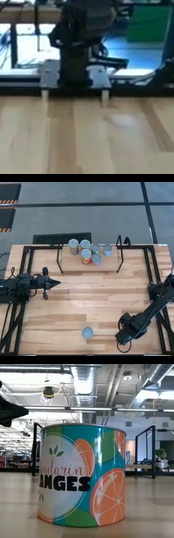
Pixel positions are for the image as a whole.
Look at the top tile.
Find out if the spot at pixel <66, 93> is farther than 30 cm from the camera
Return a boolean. True
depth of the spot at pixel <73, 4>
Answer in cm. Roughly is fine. 67 cm.
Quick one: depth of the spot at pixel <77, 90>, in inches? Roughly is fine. 28 in.
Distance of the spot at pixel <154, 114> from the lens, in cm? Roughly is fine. 65 cm.
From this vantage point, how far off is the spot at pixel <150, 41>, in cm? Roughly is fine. 369 cm.
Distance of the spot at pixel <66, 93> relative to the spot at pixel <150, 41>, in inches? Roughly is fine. 121 in.
